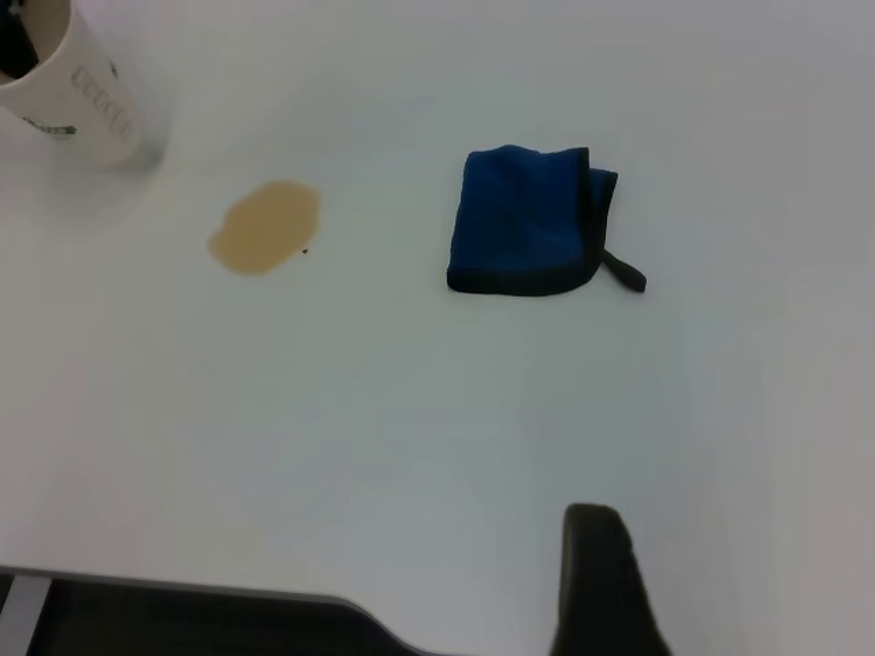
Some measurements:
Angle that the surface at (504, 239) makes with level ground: 2 degrees
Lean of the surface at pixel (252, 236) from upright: 90 degrees
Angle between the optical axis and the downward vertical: 33 degrees
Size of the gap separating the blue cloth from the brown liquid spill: 11 cm
